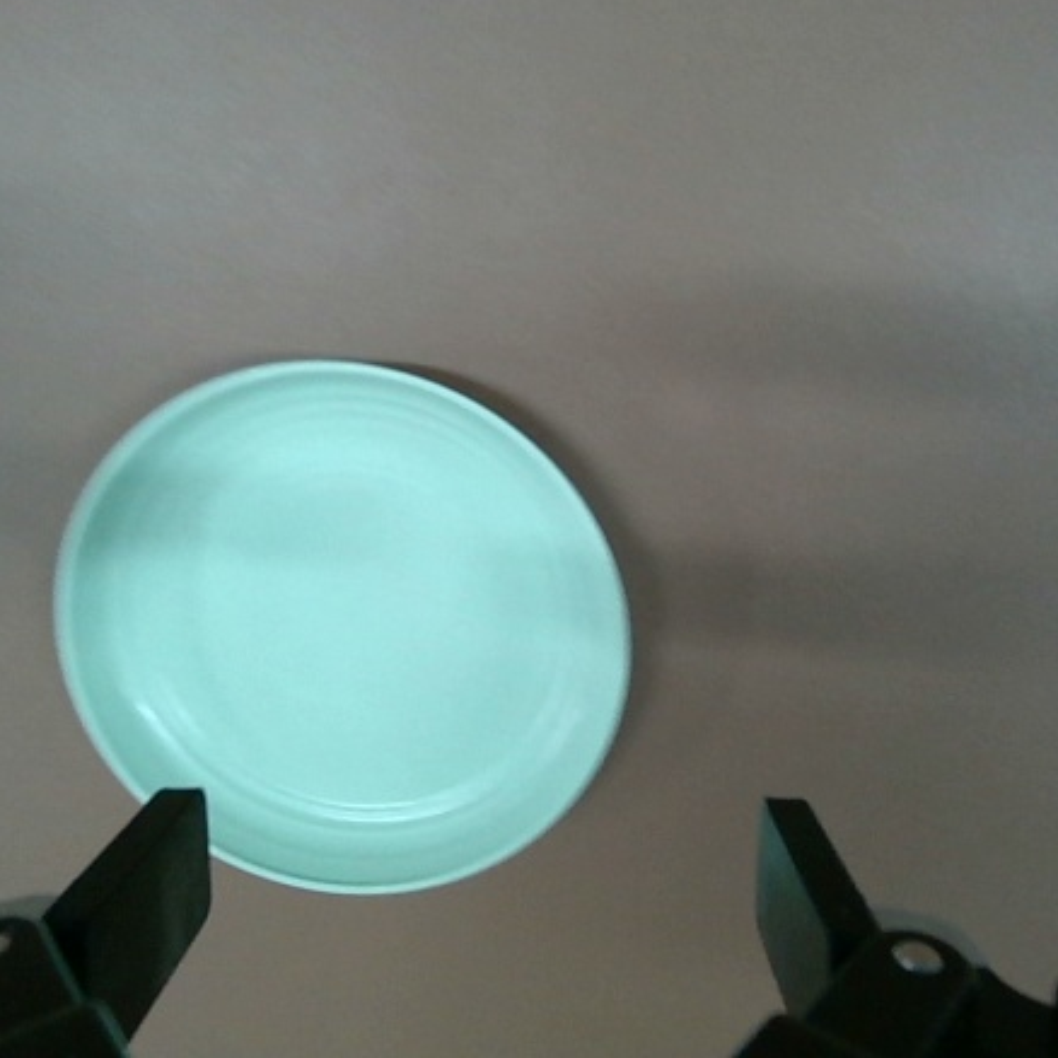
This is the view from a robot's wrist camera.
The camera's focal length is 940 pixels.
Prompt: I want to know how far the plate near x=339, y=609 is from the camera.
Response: about 34.6cm

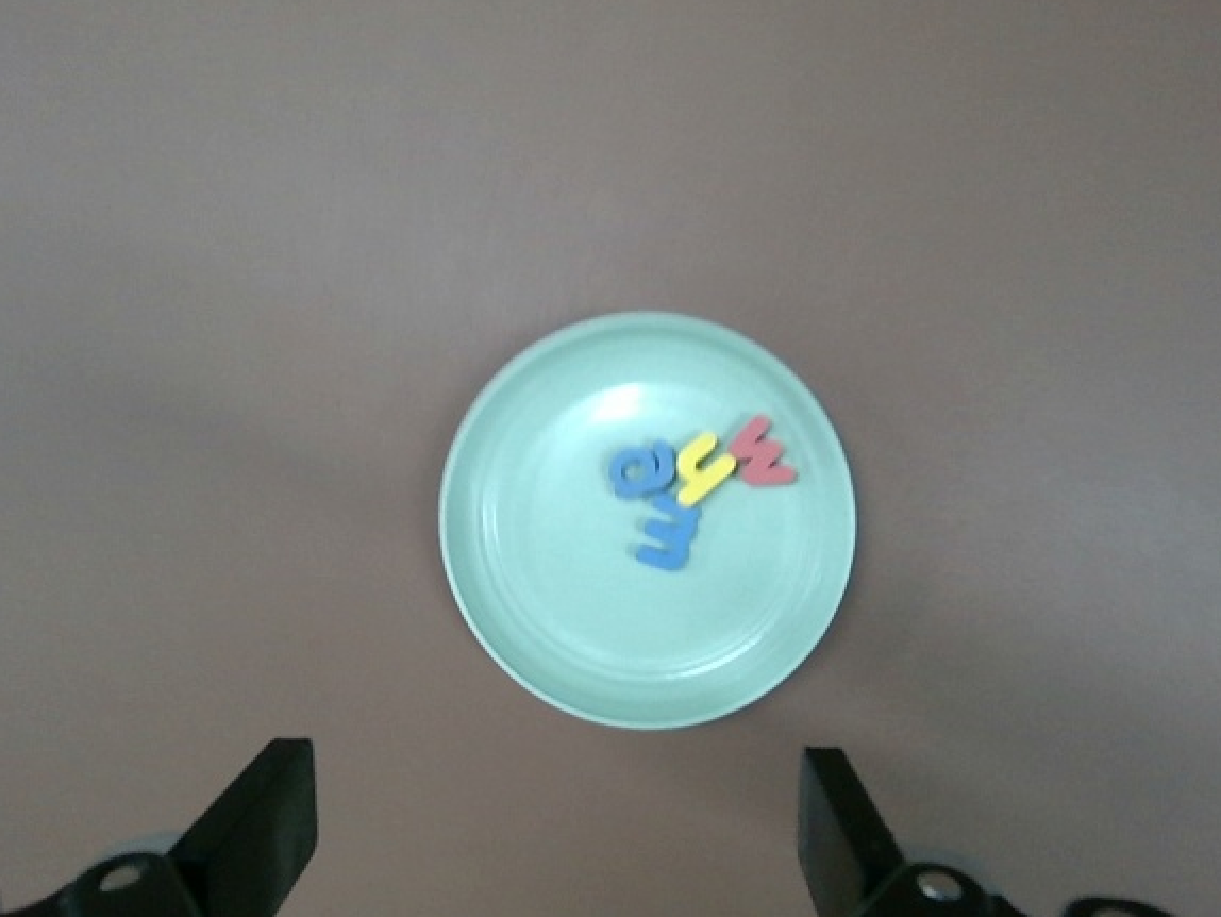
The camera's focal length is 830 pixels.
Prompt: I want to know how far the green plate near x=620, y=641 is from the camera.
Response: about 41.8cm

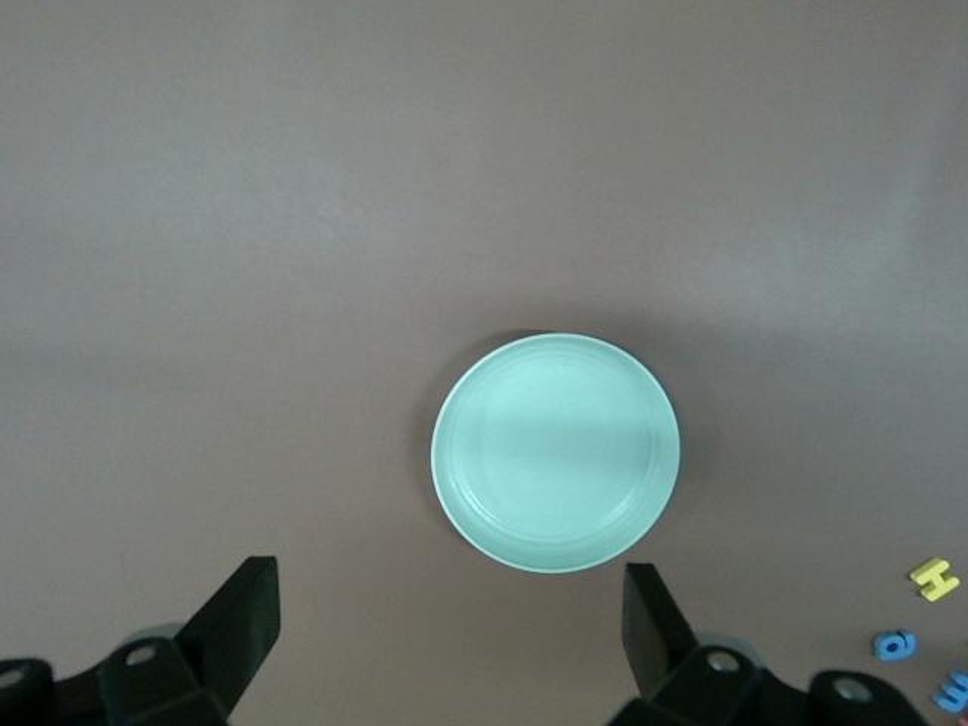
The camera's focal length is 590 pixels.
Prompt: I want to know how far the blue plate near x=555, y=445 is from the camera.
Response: about 49.0cm

